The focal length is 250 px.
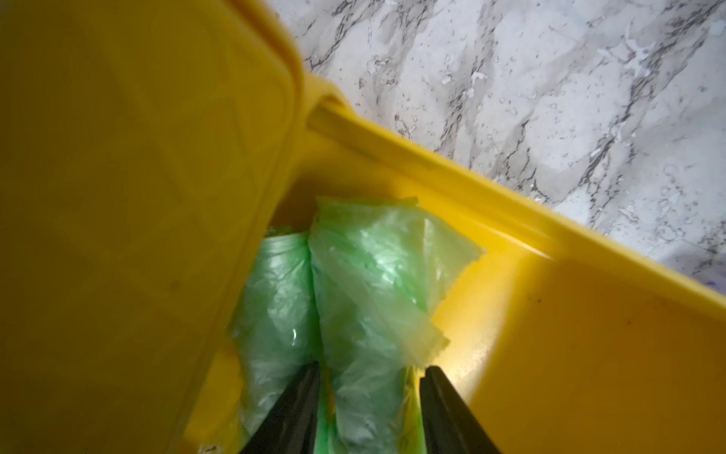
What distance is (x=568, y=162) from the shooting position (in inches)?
6.53

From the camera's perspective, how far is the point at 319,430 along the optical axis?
0.09 metres

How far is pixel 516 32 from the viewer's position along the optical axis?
0.541 feet

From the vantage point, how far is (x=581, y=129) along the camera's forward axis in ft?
0.53

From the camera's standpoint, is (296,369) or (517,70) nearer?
(296,369)

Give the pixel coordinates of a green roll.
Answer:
[365, 298]

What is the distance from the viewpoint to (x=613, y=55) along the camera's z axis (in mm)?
155

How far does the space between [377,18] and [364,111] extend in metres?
0.06

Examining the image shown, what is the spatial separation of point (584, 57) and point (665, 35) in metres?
0.04

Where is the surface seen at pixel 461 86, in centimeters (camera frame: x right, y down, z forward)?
(6.5, -9.3, 17.5)

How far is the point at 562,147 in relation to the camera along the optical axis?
0.17 meters

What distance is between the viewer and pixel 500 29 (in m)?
0.17

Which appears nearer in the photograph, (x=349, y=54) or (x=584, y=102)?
(x=584, y=102)

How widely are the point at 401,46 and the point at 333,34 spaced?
0.05 meters

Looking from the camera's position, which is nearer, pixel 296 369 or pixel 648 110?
pixel 296 369

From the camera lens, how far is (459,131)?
0.585 ft

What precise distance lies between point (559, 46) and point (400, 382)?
206 millimetres

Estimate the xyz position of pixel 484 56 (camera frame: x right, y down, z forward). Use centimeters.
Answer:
(7.9, -11.0, 17.0)
